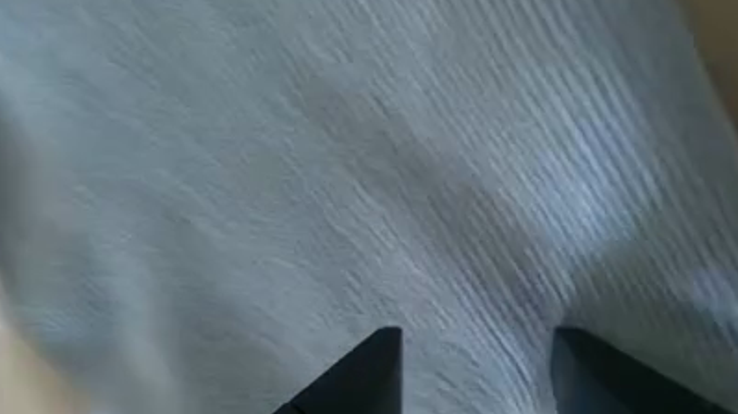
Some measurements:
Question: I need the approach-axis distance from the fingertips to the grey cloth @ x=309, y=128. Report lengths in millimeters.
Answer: 24 millimeters

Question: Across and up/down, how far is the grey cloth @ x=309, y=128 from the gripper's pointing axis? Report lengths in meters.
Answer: Left by 0.034 meters / up by 0.038 meters

